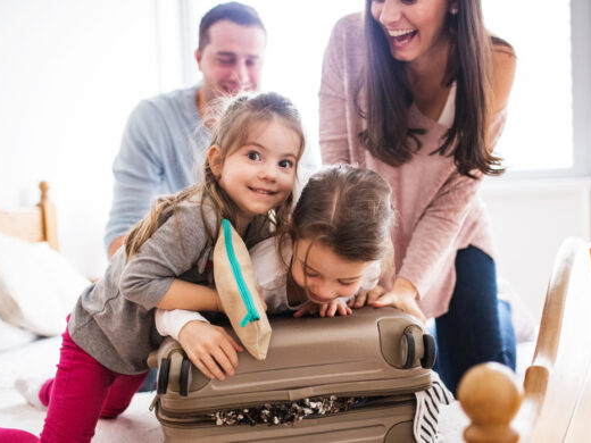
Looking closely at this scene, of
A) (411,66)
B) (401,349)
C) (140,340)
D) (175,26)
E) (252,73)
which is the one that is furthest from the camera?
(175,26)

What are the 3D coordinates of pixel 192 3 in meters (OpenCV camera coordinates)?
(-0.60, -1.26, 3.56)

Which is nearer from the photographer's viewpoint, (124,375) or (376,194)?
(376,194)

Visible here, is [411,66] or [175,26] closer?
[411,66]

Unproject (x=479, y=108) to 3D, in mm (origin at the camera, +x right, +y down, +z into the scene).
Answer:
(388, -239, 1289)

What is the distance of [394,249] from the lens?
147 centimetres

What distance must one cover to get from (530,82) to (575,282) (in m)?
2.03

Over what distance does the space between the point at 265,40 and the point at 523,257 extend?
1.67m

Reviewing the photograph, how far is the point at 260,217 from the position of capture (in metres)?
1.12

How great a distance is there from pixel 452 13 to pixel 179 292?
32.3 inches

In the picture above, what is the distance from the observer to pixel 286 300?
1.06 metres

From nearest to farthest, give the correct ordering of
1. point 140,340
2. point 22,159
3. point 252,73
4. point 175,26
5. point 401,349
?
1. point 401,349
2. point 140,340
3. point 252,73
4. point 22,159
5. point 175,26

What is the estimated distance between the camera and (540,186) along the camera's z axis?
8.89ft

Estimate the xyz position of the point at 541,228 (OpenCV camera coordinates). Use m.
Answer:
(1.11, 0.03, 2.75)

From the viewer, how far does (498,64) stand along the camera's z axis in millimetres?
1335

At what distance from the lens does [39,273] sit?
80.5 inches

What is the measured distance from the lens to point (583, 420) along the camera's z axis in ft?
3.66

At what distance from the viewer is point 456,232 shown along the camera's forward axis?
138cm

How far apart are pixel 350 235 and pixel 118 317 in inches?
16.7

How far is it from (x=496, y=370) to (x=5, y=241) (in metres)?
1.88

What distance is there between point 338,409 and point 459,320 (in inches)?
26.9

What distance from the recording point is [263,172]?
1.02 meters

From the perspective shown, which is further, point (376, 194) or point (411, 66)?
point (411, 66)
